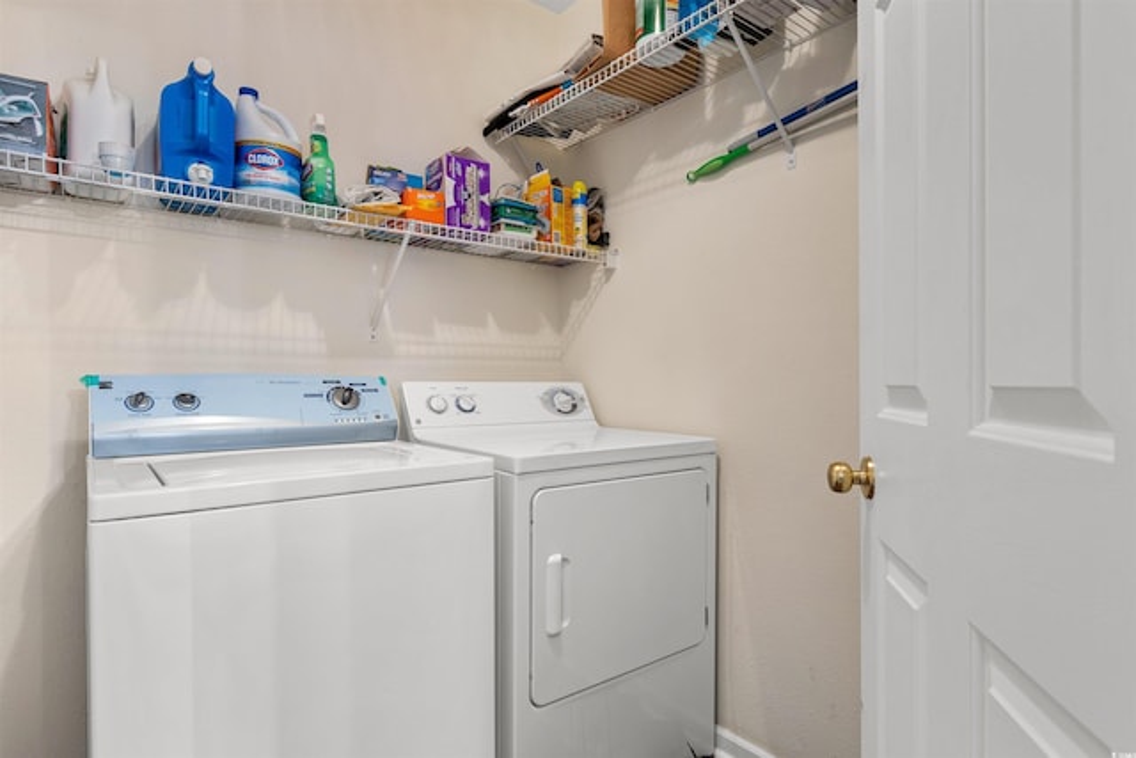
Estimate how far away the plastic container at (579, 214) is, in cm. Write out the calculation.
Endpoints: (579, 180), (581, 249)
True span: about 25.1 cm
Apparent span = sqrt((581 - 579)^2 + (249 - 180)^2) = 69 px
Focal length: about 610 px
Depth = focal length * true span / apparent span = 610 * 25.1 / 69 = 221.9 cm
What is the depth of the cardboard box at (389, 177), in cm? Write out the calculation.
Endpoints: (366, 171), (407, 183)
True span: about 13.8 cm
Apparent span = sqrt((407 - 366)^2 + (183 - 171)^2) = 43 px
Depth = focal length * true span / apparent span = 610 * 13.8 / 43 = 195.8 cm
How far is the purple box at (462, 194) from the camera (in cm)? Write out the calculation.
Endpoints: (465, 147), (465, 229)
True span: about 26.9 cm
Apparent span = 229 - 147 = 82 px
Depth = focal length * true span / apparent span = 610 * 26.9 / 82 = 200.1 cm
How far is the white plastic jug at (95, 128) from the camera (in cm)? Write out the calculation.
Endpoints: (100, 58), (103, 182)
True span: about 29.6 cm
Apparent span = sqrt((103 - 100)^2 + (182 - 58)^2) = 124 px
Depth = focal length * true span / apparent span = 610 * 29.6 / 124 = 145.6 cm
